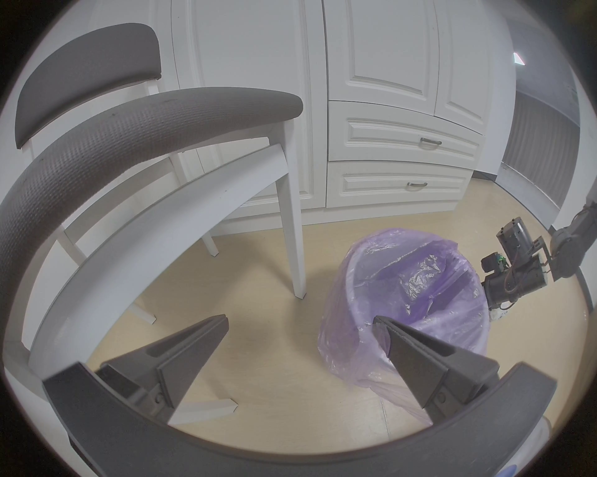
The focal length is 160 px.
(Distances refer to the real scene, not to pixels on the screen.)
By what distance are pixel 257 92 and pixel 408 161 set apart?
0.612 m

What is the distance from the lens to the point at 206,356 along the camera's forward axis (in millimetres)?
68

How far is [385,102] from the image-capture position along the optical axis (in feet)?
1.167

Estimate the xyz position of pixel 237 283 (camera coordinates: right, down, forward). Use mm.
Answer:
(-192, 140, 484)

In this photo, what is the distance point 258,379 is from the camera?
0.285 metres

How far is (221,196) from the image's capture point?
11.7 centimetres

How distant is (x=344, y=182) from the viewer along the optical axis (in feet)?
1.779

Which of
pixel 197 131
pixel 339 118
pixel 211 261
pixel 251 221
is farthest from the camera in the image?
pixel 251 221

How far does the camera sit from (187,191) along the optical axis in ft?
0.288

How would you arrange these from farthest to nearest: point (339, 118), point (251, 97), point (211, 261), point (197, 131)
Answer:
point (211, 261), point (339, 118), point (251, 97), point (197, 131)

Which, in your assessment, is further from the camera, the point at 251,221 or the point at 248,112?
the point at 251,221

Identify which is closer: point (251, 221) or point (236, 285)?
point (236, 285)

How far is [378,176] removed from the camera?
1.754 ft

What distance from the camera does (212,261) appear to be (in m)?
0.557

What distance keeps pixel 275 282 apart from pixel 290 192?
0.332 meters

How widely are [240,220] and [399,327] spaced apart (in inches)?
24.63

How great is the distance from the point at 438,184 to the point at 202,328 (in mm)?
898

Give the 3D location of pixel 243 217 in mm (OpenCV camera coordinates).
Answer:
(-213, -84, 608)

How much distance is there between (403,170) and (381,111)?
24.0 cm

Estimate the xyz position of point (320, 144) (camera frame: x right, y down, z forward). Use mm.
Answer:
(67, -286, 442)

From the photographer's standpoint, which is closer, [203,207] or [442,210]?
[203,207]

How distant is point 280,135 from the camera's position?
0.169 metres

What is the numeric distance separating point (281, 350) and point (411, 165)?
741 millimetres
